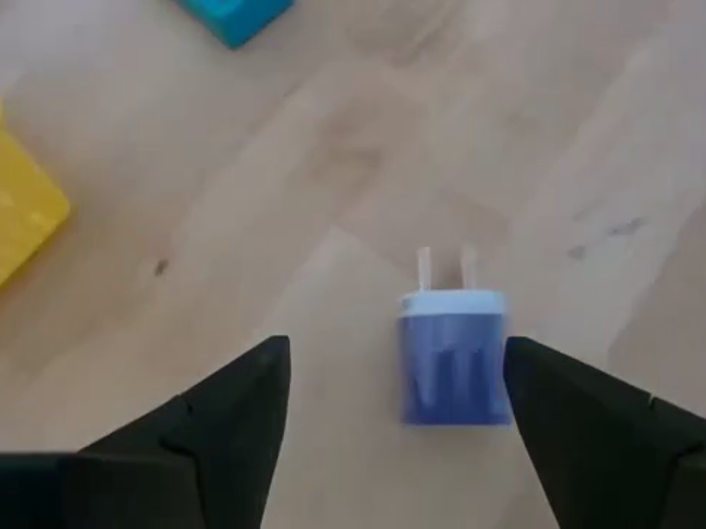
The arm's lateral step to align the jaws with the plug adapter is 15 millimeters to the right.
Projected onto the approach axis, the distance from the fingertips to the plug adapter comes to 6 millimeters.
